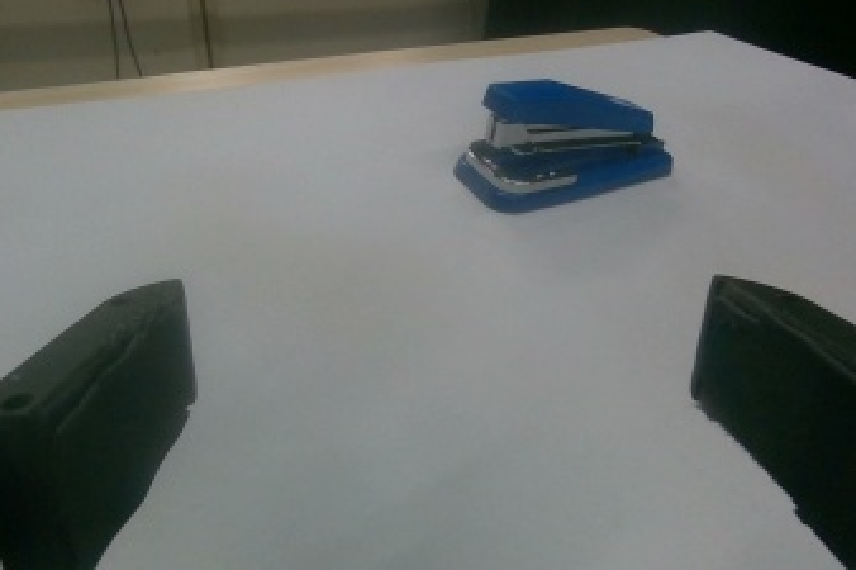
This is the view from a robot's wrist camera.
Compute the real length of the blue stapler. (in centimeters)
Approximately 11.7cm.

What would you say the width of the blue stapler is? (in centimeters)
Looks like 6.6cm.

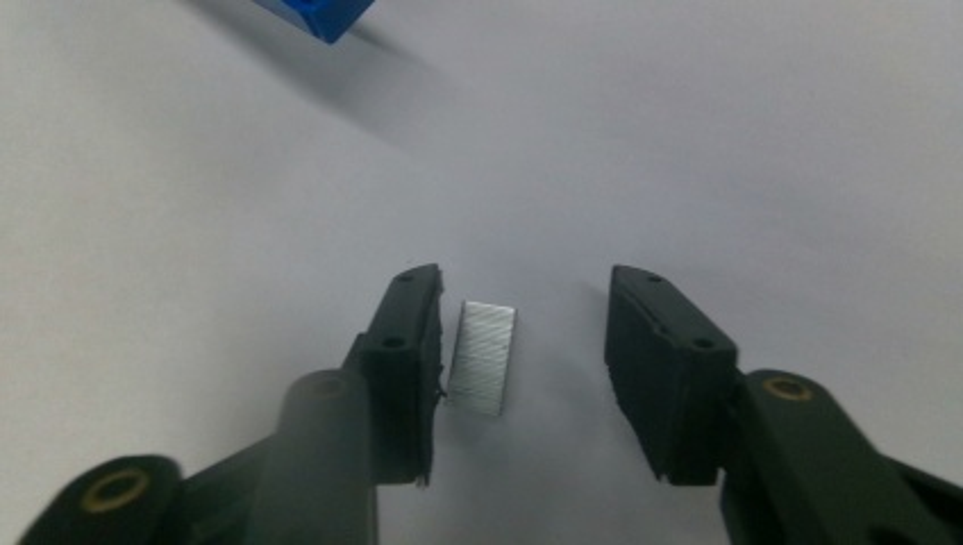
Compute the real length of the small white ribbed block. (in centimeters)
Approximately 2.4cm.

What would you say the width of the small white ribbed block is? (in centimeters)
Looks like 1.2cm.

